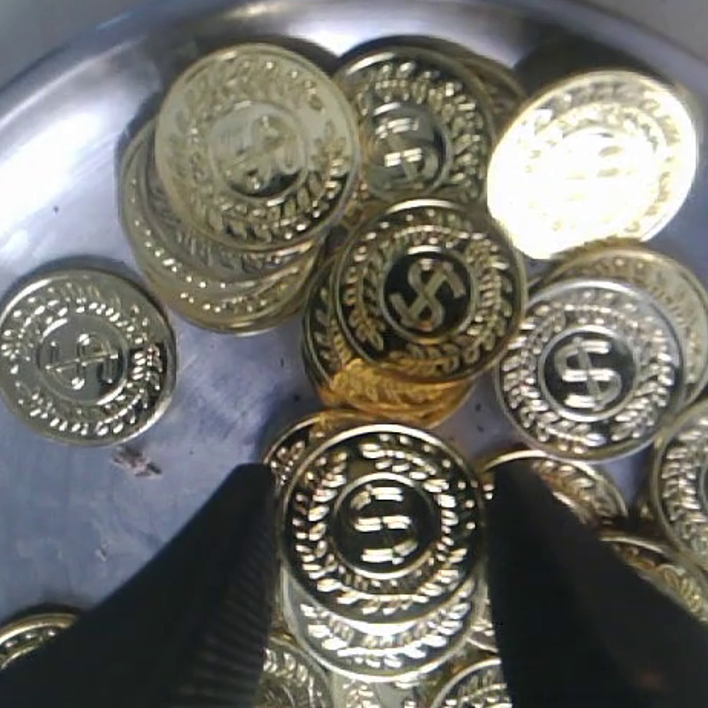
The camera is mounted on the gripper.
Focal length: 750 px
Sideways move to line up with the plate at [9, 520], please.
Roughly 7 centimetres to the left.

